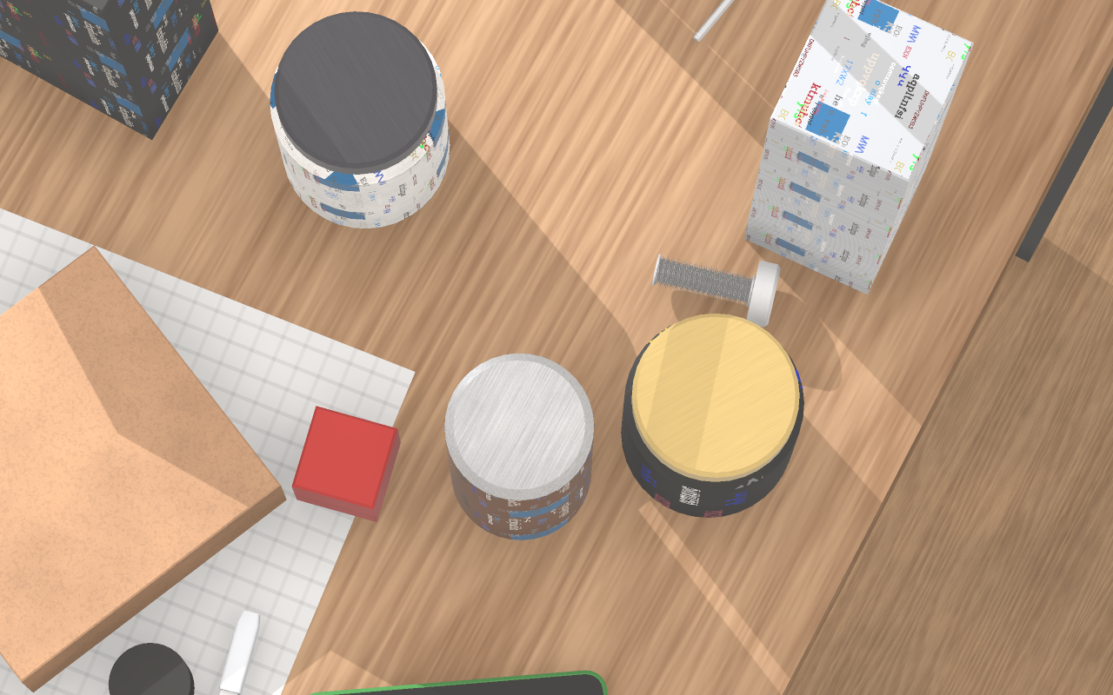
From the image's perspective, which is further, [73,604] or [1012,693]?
[1012,693]

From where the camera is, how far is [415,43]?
5.766 feet

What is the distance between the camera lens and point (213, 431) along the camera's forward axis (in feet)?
5.870

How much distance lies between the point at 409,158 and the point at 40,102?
0.210 m

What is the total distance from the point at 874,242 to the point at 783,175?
0.213 ft

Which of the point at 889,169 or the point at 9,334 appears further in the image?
the point at 9,334

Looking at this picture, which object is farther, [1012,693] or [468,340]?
[1012,693]

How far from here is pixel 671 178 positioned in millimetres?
1859

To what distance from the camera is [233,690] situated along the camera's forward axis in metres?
1.798

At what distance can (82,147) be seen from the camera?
1862 millimetres

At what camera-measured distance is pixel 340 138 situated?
1748mm

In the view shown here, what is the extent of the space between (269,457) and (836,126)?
0.350m

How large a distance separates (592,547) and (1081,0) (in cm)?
35.7

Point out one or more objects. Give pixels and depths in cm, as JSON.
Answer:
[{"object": "can", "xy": [520, 446], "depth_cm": 170.8}]

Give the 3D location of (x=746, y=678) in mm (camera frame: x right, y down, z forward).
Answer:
(88, 154, 1810)

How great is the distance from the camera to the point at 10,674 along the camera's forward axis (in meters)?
1.810

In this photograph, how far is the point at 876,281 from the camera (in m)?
1.849

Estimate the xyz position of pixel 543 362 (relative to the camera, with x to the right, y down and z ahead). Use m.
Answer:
(-0.006, 0.007, 1.717)
